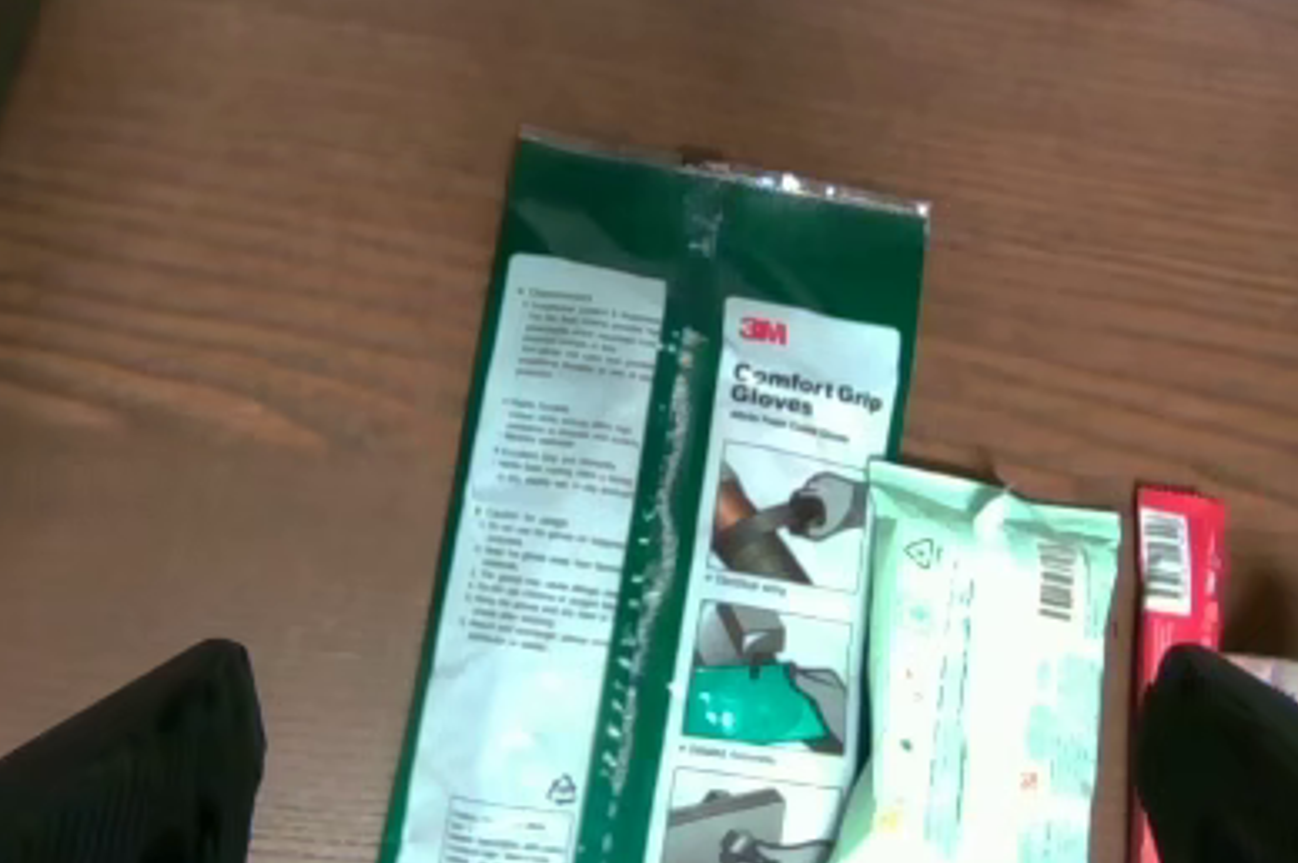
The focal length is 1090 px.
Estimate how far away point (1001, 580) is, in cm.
32.8
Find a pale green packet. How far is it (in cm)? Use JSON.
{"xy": [991, 573], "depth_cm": 32.8}
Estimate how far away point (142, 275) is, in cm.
33.7
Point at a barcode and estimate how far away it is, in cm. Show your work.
Location: (1169, 570)
Edges: (1165, 513), (1165, 613)
Span in the image = 613 − 513 = 100 px
Actual span ≈ 3.2 cm
Depth = focal length × actual span / span in the image = 1090 × 3.2 / 100 = 34.9 cm
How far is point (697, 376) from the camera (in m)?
0.343
